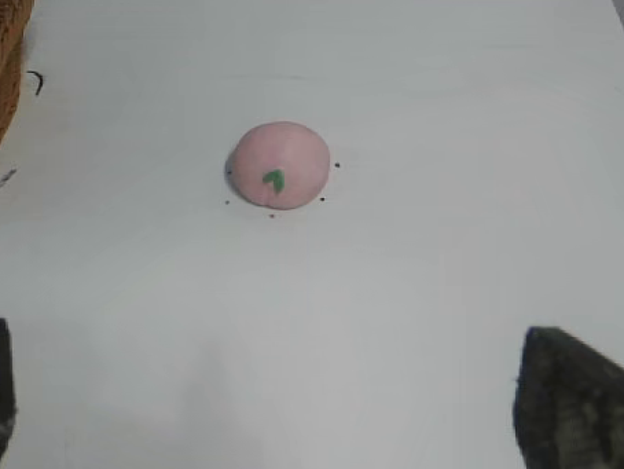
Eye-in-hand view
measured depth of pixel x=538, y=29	62.8 cm
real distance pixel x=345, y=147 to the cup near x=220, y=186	not in view
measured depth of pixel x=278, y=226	46.3 cm
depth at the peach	45.9 cm
